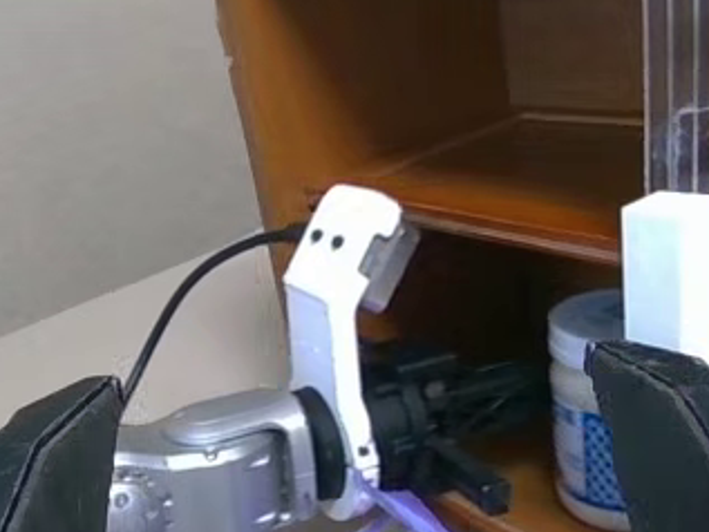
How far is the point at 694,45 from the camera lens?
0.884 ft

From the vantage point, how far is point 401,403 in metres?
0.362

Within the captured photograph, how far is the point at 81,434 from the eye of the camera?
92 millimetres

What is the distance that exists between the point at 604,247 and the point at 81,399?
25.5 cm

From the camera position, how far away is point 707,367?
0.314ft

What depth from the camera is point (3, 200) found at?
89.2 cm

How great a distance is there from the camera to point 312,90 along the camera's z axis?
452 mm

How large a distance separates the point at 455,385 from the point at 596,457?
63 millimetres

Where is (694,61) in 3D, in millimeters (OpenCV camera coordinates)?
(99, -60, 271)

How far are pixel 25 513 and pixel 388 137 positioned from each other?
42.9cm

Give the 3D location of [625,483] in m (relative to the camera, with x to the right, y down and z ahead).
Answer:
(0.031, 0.025, 0.102)

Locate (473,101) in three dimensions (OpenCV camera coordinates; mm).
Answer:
(69, -96, 533)

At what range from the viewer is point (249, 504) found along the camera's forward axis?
330 millimetres

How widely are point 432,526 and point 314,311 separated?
0.094m

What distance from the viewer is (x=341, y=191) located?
35.8 centimetres

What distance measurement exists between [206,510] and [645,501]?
25.0 cm

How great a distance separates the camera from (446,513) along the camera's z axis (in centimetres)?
40.6

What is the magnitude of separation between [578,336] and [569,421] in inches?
1.57
